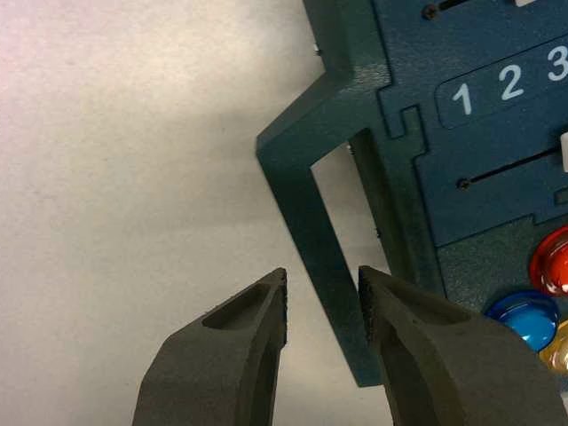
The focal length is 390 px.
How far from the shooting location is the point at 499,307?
0.15 metres

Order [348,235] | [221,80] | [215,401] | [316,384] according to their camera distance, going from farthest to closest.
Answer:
1. [316,384]
2. [348,235]
3. [221,80]
4. [215,401]

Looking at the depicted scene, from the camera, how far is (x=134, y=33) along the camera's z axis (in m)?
0.19

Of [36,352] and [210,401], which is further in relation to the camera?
[36,352]

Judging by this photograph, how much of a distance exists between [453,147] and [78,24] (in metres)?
0.18

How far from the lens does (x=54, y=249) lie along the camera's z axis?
9.36 inches

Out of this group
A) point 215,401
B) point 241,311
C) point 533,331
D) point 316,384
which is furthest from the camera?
point 316,384

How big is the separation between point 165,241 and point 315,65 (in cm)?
13.6

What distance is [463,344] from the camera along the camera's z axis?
0.08 metres

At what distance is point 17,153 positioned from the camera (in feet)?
0.70

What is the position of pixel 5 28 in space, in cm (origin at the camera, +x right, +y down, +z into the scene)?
(-13.4, -8.9, 18.9)

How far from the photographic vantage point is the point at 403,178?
130mm

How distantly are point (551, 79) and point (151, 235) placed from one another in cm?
21.1

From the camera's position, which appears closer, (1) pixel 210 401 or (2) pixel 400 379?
(1) pixel 210 401

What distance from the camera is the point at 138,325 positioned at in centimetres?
26.3

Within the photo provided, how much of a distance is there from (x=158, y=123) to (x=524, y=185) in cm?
17.6

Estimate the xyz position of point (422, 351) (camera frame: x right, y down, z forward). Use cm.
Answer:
(3.1, 3.1, 8.4)

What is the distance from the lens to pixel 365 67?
11.5cm

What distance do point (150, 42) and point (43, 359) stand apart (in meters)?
0.23

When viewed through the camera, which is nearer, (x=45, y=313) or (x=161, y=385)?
(x=161, y=385)

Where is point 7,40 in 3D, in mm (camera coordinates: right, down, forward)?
(-134, -84, 190)

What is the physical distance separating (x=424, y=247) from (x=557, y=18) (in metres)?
0.08

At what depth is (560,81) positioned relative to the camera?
11.8 centimetres
